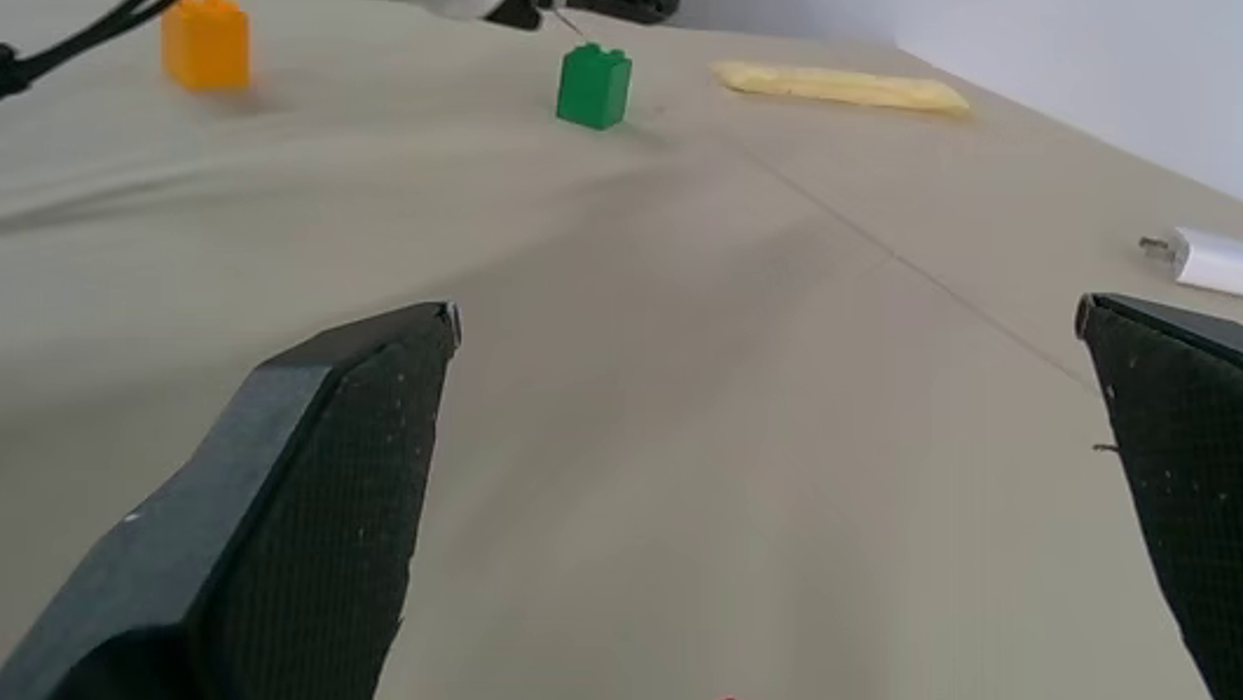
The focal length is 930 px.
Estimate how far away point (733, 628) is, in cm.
20.9
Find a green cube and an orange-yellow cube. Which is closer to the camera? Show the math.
Green cube: at (595, 78), depth ~ 51.9 cm
Orange-yellow cube: at (207, 31), depth ~ 43.7 cm
Comparison: 43.7 < 51.9
Answer: orange-yellow cube
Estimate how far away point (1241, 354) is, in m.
0.076
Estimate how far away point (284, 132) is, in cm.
41.9
